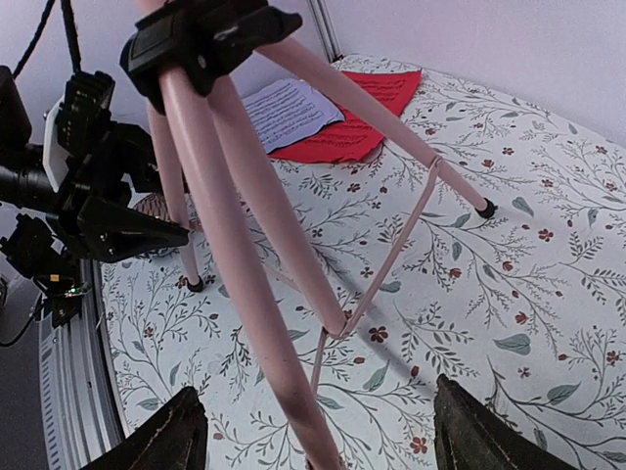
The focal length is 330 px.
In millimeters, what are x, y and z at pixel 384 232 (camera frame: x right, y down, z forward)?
(76, -1, 355)

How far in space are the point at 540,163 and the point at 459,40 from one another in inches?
11.00

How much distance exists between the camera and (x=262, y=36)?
8.6 cm

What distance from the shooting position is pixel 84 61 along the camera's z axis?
0.49 m

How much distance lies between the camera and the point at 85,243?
20.8cm

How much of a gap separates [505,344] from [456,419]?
0.674 feet

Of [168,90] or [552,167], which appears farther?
[552,167]

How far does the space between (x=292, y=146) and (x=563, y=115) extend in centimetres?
43.8

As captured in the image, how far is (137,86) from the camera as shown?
0.08 meters

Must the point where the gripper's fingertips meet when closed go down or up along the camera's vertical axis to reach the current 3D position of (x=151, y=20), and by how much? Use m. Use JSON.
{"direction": "up", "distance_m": 0.119}

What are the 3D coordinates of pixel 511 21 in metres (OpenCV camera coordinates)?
(0.294, -0.316, 0.367)

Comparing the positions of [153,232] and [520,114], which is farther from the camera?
[520,114]

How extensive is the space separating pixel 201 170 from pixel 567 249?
0.34m

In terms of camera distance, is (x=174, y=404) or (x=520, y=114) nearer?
(x=174, y=404)

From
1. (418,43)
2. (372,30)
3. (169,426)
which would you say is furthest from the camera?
(372,30)

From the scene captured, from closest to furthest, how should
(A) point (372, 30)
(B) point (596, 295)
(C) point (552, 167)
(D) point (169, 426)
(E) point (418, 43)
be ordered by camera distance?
1. (D) point (169, 426)
2. (B) point (596, 295)
3. (C) point (552, 167)
4. (E) point (418, 43)
5. (A) point (372, 30)

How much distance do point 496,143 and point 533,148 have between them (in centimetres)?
5.3

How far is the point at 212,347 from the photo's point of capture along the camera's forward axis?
0.32 meters

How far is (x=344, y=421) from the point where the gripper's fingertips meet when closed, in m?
0.18

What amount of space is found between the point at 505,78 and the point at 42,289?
2.877 feet

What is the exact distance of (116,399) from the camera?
1.011 ft

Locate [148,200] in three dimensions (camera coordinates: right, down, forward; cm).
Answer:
(-25.1, -5.0, 46.1)

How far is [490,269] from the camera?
0.29 metres

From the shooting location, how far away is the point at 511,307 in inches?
10.05

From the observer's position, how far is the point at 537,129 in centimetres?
38.5

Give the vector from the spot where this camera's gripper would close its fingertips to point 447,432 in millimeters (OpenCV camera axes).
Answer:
(38, 7, -11)

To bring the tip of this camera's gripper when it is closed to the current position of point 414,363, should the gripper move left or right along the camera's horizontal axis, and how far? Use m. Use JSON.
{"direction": "right", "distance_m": 0.082}
